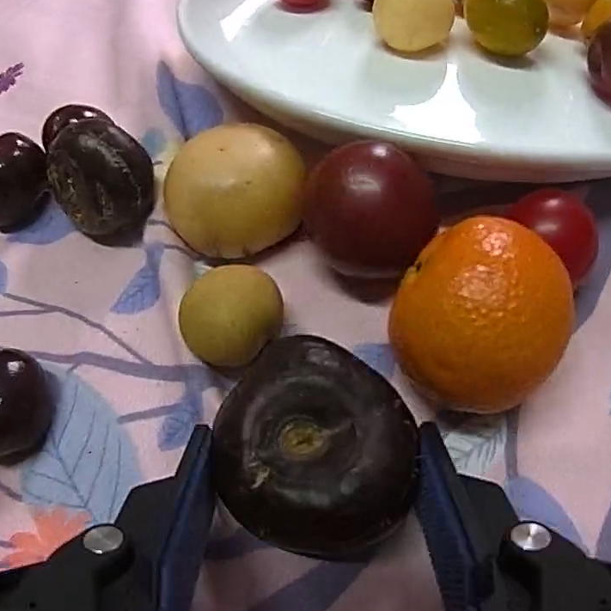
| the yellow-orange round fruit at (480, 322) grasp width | 4.0 cm. |
